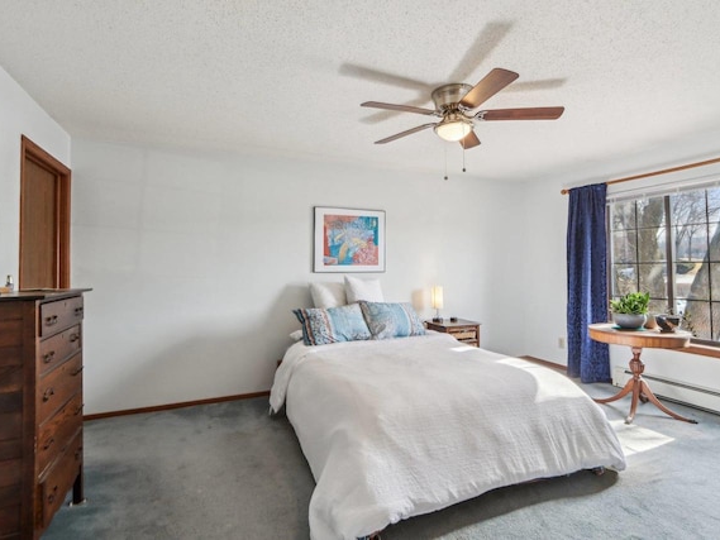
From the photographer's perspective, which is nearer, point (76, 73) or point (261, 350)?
point (76, 73)

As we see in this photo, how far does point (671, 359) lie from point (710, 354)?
13.1 inches

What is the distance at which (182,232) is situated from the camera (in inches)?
139

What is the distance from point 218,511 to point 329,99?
254cm

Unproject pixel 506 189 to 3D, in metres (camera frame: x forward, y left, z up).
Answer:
(5.07, -1.96, 1.08)

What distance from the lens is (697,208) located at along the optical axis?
345 cm

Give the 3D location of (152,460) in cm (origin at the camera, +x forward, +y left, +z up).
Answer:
(250, 138, -127)

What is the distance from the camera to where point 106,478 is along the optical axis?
2287 millimetres

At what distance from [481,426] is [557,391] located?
2.01 ft

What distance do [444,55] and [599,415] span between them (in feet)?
7.33

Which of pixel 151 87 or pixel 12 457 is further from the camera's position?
pixel 151 87

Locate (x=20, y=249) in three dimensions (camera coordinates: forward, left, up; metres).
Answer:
(2.36, 2.13, 0.13)

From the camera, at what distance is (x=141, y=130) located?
10.2 feet

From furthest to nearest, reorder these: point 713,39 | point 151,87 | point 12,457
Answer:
point 151,87
point 713,39
point 12,457

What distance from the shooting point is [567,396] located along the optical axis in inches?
88.3

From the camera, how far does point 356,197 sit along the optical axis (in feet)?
13.8

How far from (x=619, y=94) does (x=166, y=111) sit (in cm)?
311

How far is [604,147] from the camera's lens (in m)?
3.57

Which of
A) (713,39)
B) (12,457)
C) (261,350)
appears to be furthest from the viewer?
(261,350)

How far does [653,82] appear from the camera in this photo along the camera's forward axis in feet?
7.63

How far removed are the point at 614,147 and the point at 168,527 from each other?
4464 mm

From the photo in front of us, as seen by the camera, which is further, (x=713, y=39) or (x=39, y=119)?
(x=39, y=119)

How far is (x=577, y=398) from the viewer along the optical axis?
2261mm
